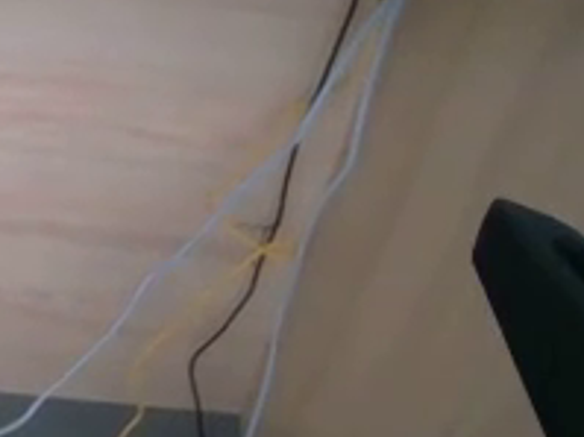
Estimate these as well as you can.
Input: Are the camera and the spot at (456, 33) separated by more than 60 in? Return a boolean.
Output: false
Input: How far away does the spot at (36, 142) sit from the point where this was shot? Answer in a sentence.
Output: The distance between the lens and the spot at (36, 142) is 40.1 in.
Input: In this picture, how far from the camera is the spot at (151, 417)? Answer in a sentence.
Output: The spot at (151, 417) has a depth from the camera of 51.3 in.
Input: What's the straight distance from the spot at (183, 271) over to the spot at (259, 312)? Answer in a sentence.
Output: The segment joining the spot at (183, 271) and the spot at (259, 312) has a length of 4.5 in.
Input: Estimate the distance between the camera and the spot at (429, 423). Tell me briefly.
Output: The spot at (429, 423) sits 30.8 in from the camera.
Input: 30 in: is the spot at (259, 312) farther than that from the camera? Return a boolean.
Output: true
Input: Quick one: depth of the spot at (265, 332)? Use a full sentence.
Output: The camera's distance to the spot at (265, 332) comes out to 48.8 in.
Input: distance the spot at (151, 417) and the spot at (265, 332)
Answer in a sentence.
Output: The actual distance between the spot at (151, 417) and the spot at (265, 332) is close to 8.1 in.
